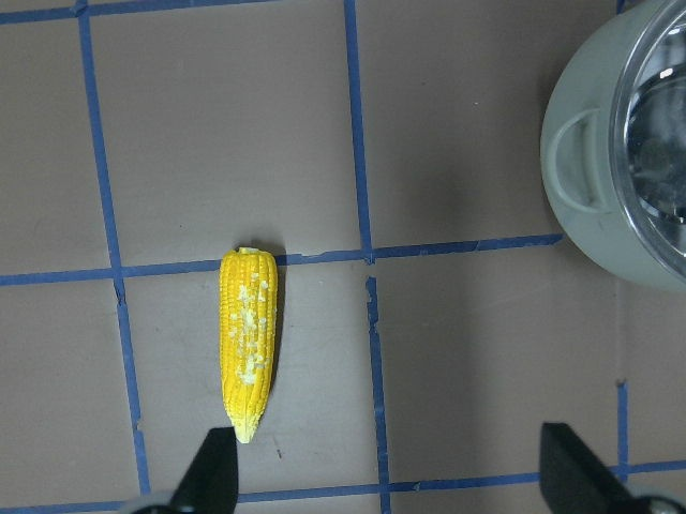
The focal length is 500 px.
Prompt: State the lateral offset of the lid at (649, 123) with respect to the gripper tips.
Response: right: 0.238 m

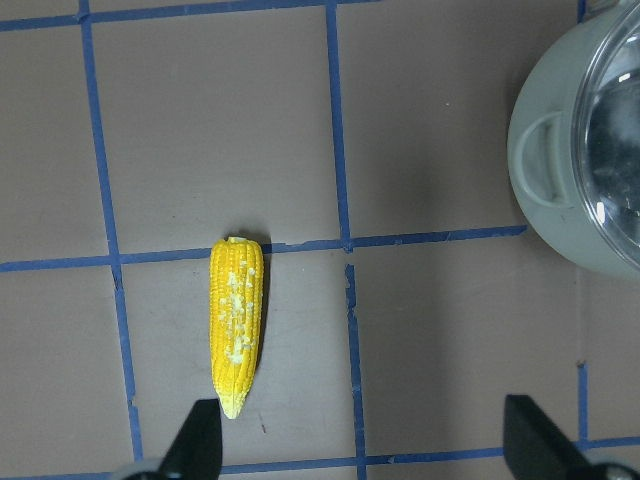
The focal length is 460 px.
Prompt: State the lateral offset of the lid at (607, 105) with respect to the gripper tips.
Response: right: 0.241 m

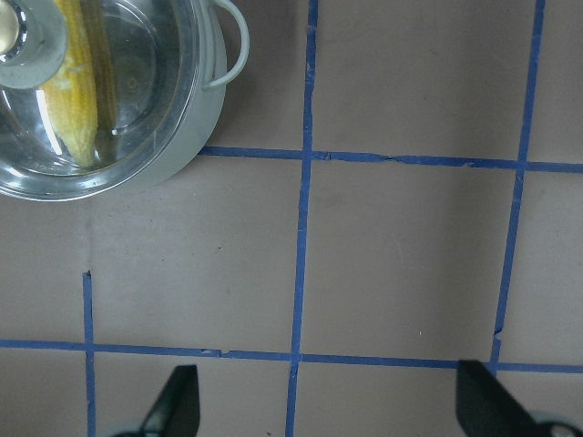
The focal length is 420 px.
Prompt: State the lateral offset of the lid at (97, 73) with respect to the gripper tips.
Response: left: 0.199 m

